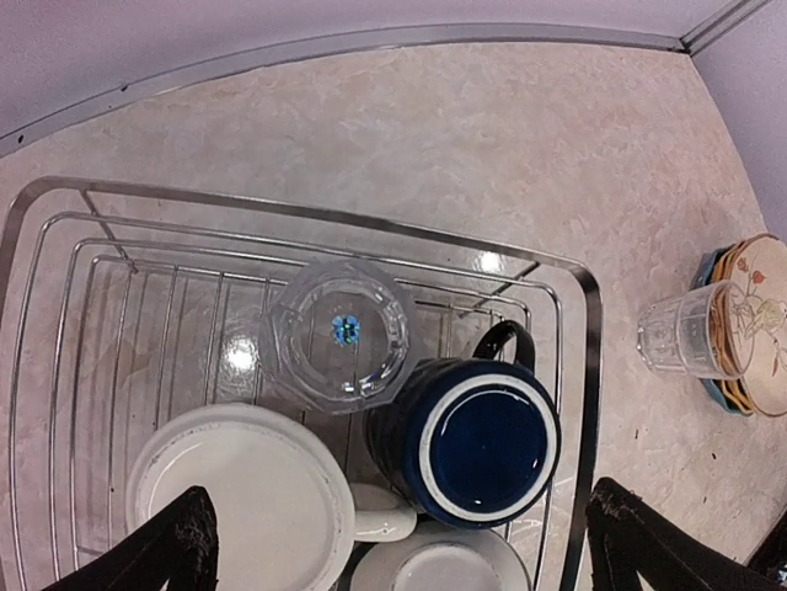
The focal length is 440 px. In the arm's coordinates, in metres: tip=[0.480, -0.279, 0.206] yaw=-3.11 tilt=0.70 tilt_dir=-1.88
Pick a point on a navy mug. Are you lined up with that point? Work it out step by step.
Navy mug: pixel (465, 442)
Going straight down, the gripper lands at: (321, 429)
Error right in the picture ~ 0.053 m
Error up in the picture ~ 0.003 m
Picture right, in the arm's axes = (cos(yaw), sin(yaw)) = (cos(-3.11), sin(-3.11)) = (-1.000, -0.032)
Picture up, in the arm's axes = (-sin(yaw), cos(yaw)) = (0.032, -1.000)
Move = error right * picture right + error up * picture up = 0.053 * (-1.000, -0.032) + 0.003 * (0.032, -1.000) = (-0.053, -0.005) m
New position = tip + move = (0.480, -0.279) + (-0.053, -0.005) = (0.427, -0.284) m
Distance to move = sqrt((-0.053)**2 + (-0.005)**2) = 0.053 m
Lined up (within 0.02 m)? 0.053 >= 0.02, so no
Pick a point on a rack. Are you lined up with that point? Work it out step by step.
Rack: pixel (138, 288)
Going straight down, the gripper lands at: (321, 429)
Error right in the picture ~ -0.128 m
Error up in the picture ~ 0.090 m
Picture right, in the arm's axes = (cos(yaw), sin(yaw)) = (cos(-3.11), sin(-3.11)) = (-1.000, -0.032)
Picture up, in the arm's axes = (-sin(yaw), cos(yaw)) = (0.032, -1.000)
Move = error right * picture right + error up * picture up = -0.128 * (-1.000, -0.032) + 0.090 * (0.032, -1.000) = (0.131, -0.086) m
New position = tip + move = (0.480, -0.279) + (0.131, -0.086) = (0.611, -0.365) m
Distance to move = sqrt(0.131**2 + (-0.086)**2) = 0.157 m
Lined up (within 0.02 m)? 0.157 >= 0.02, so no
